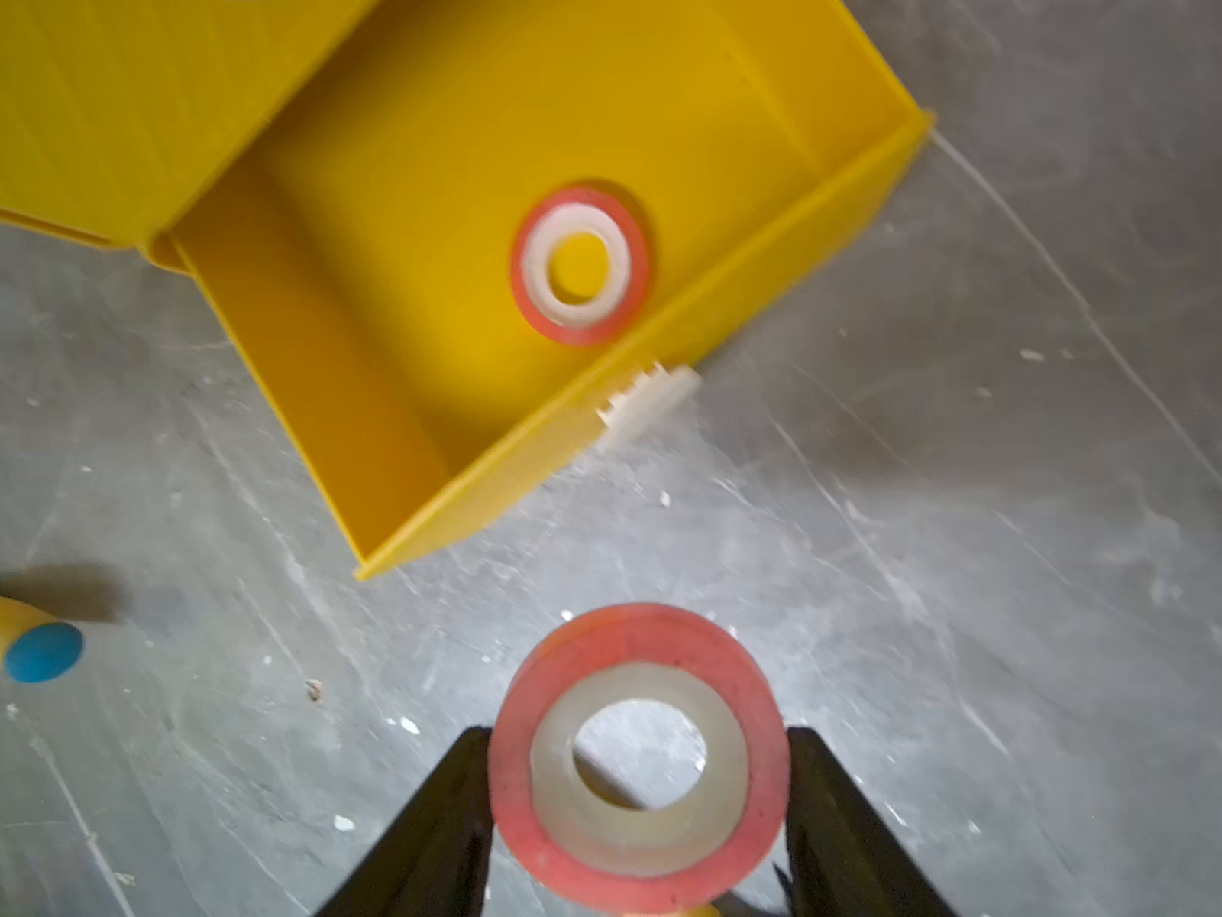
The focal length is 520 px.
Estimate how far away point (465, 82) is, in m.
0.205
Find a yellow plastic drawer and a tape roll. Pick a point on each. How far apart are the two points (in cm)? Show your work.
Yellow plastic drawer: pixel (739, 109), depth ≈ 18.2 cm
Tape roll: pixel (657, 861), depth ≈ 8.6 cm
Gap in the image plane ≈ 18.1 cm
Depth gap = 18.2 - 8.6 = 9.6 cm
Straight-line distance = sqrt(gap in the image plane^2 + depth gap^2) = sqrt(18.1^2 + 9.6^2) = 20.5 cm
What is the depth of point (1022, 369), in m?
0.167
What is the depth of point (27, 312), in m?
0.275
